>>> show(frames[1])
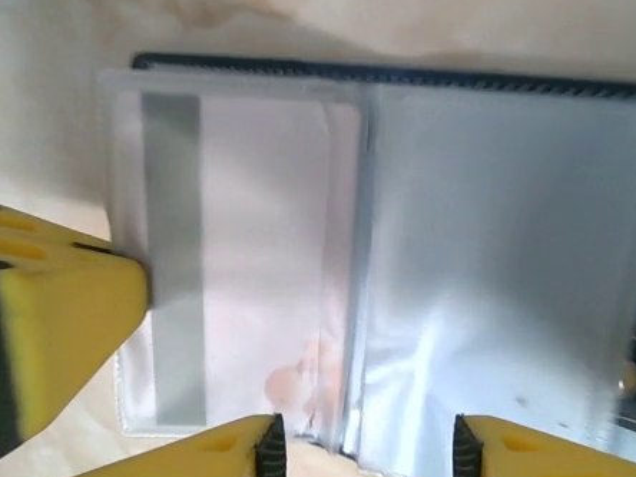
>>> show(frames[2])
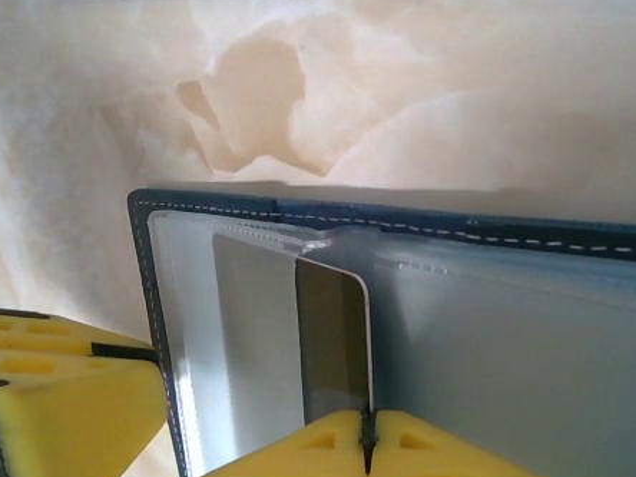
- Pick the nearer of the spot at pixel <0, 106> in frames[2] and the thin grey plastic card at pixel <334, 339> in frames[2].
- I'd say the thin grey plastic card at pixel <334, 339> in frames[2].
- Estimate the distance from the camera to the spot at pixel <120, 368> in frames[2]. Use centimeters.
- Its depth is about 12.8 cm.
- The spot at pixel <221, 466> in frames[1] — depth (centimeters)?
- Depth: 7.4 cm.
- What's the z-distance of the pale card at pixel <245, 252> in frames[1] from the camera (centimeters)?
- Somewhere near 13.9 cm.
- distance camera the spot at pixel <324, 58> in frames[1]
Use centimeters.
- Looks like 13.9 cm.
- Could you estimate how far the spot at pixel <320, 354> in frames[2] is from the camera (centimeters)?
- Roughly 11.6 cm from the viewpoint.
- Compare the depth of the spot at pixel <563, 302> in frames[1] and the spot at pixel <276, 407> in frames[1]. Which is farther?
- The spot at pixel <276, 407> in frames[1] is further away.
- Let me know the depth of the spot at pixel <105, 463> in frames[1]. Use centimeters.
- Roughly 21.9 cm from the viewpoint.
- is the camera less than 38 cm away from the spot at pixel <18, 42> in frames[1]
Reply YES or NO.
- YES
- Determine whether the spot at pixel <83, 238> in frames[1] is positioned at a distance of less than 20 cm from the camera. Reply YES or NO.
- YES
